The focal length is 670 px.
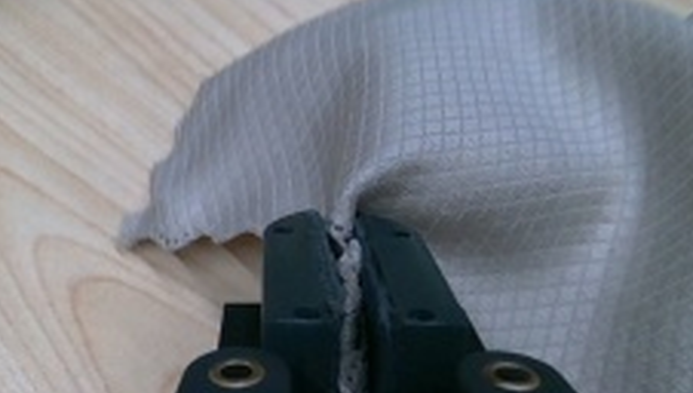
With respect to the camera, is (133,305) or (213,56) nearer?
(133,305)

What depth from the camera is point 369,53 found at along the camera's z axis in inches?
5.19

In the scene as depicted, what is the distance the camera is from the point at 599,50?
0.452ft

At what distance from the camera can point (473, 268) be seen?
0.401 feet

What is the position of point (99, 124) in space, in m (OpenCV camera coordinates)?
(-0.060, -0.017, 0.158)

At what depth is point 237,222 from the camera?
0.126 metres

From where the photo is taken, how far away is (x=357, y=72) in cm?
13.0

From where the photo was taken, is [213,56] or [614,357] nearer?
[614,357]

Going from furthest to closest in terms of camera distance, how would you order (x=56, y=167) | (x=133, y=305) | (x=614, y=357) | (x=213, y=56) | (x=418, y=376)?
(x=213, y=56)
(x=56, y=167)
(x=133, y=305)
(x=614, y=357)
(x=418, y=376)

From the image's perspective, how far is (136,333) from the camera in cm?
12.6

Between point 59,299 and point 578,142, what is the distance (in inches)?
4.14

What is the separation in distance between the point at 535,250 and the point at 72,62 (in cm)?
12.4

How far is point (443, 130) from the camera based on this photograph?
11.8 centimetres

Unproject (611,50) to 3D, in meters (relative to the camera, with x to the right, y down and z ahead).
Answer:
(0.051, -0.028, 0.136)

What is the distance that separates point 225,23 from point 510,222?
0.099 meters

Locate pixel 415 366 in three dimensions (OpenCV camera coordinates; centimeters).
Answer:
(0.8, 2.0, 7.7)

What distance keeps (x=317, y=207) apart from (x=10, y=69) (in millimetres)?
100

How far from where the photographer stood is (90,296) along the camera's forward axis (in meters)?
0.130

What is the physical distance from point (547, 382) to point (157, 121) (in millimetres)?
116

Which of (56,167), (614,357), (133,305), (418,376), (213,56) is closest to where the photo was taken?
(418,376)

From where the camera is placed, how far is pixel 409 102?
4.78 inches

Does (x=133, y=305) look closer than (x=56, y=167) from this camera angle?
Yes
